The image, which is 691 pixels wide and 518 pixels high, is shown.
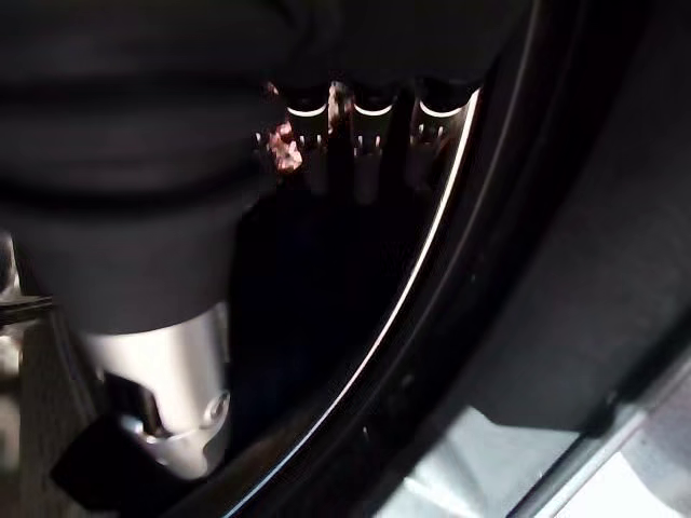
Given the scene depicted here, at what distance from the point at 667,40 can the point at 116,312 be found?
5.44 inches

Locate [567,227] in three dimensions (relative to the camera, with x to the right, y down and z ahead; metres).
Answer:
(0.066, -0.013, 0.095)

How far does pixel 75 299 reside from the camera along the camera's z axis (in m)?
0.065

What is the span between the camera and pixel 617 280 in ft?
0.310

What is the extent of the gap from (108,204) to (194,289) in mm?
23

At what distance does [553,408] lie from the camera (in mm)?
107

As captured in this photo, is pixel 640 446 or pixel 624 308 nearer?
pixel 624 308

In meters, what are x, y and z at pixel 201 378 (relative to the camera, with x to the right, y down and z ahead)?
(-0.031, 0.025, 0.084)

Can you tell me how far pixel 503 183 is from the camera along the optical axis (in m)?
0.099

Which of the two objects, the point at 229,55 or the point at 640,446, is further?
the point at 640,446

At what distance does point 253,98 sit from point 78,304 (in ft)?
0.167

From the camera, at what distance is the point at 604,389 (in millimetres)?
103

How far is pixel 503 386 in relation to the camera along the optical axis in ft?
0.358

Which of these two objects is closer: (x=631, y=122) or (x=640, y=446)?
(x=631, y=122)

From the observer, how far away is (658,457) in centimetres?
14.4

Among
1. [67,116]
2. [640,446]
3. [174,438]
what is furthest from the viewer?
[640,446]

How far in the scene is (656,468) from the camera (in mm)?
147

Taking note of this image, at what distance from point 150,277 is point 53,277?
0.054 ft

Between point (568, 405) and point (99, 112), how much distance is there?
13.6 centimetres

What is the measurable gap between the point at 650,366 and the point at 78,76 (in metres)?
0.144

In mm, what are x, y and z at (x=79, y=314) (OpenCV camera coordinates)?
(-50, 8, 68)

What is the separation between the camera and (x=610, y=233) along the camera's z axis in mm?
92

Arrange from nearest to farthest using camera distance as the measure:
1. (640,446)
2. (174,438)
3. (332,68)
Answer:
(332,68) < (174,438) < (640,446)
